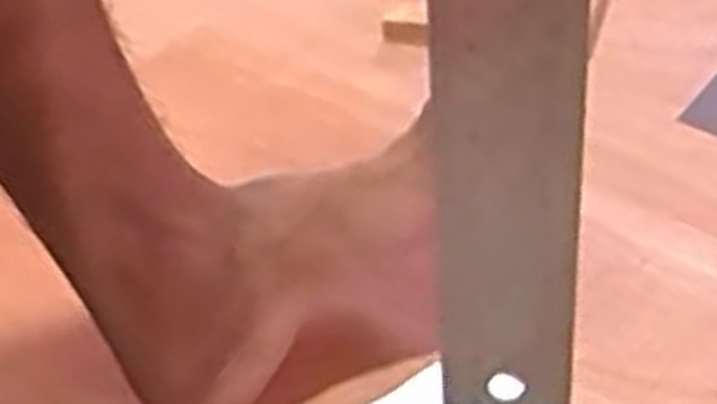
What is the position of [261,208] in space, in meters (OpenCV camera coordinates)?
(-0.045, 0.003, 0.595)

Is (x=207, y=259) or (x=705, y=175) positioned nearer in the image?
(x=207, y=259)

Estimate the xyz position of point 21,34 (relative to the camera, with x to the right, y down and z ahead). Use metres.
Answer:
(-0.130, -0.065, 0.507)

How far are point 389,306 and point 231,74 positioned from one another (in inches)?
9.71

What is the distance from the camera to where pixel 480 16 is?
35.1 centimetres

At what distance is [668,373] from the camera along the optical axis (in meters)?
0.62

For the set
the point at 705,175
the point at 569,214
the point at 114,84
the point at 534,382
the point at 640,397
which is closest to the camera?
the point at 569,214

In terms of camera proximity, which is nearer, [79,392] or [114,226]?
[114,226]

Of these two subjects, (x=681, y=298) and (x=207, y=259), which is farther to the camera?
(x=681, y=298)

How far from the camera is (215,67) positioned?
0.85 meters

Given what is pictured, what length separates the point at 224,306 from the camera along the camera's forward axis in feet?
1.92

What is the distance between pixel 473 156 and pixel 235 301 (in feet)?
0.76

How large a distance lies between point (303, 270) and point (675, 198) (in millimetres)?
250

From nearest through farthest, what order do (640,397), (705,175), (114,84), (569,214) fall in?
1. (569,214)
2. (114,84)
3. (640,397)
4. (705,175)

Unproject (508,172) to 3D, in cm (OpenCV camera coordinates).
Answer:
(4.5, -0.9, 38.4)

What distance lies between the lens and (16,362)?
0.67 metres

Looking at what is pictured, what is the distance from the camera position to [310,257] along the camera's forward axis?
59.6cm

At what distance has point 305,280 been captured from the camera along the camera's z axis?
23.55 inches

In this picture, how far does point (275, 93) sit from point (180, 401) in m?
0.27

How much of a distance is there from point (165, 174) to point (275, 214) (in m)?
0.06

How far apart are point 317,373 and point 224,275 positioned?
0.09 m

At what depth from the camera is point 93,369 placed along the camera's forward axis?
654 mm

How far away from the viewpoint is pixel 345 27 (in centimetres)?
90.2
